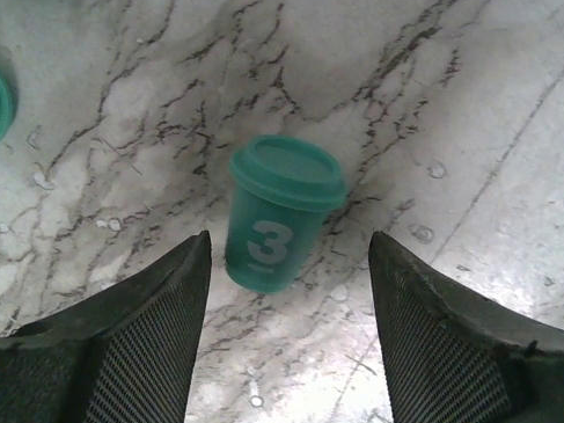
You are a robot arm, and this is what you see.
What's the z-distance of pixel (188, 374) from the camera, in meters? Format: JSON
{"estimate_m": 0.124}
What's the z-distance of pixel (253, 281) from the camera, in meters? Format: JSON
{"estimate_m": 0.141}
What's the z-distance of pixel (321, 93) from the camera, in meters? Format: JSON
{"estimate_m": 0.150}
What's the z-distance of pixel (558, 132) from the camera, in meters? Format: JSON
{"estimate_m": 0.140}
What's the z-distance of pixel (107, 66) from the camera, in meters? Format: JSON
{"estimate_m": 0.160}
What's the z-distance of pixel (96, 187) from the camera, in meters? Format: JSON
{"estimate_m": 0.171}
